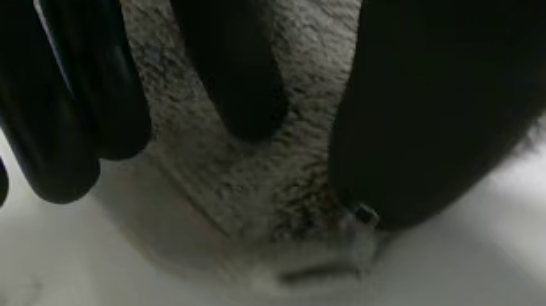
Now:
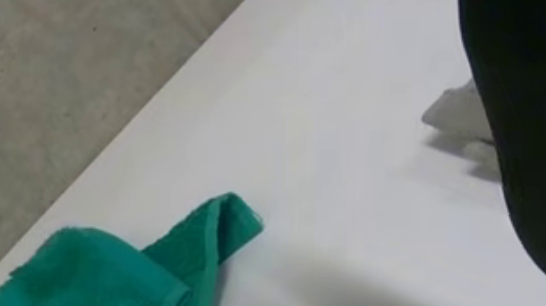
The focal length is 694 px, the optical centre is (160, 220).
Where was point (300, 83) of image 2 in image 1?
out of view
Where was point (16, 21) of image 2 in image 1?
out of view
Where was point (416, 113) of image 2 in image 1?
out of view
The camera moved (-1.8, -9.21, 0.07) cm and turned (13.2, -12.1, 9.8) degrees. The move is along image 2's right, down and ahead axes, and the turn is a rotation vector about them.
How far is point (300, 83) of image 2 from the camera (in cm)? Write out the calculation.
Same point in image 1: out of view, so can't triangulate
Depth by eye ≈ 43.6 cm
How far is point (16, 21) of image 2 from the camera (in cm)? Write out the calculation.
Same point in image 1: out of view, so can't triangulate
Depth by eye ≈ 64.3 cm
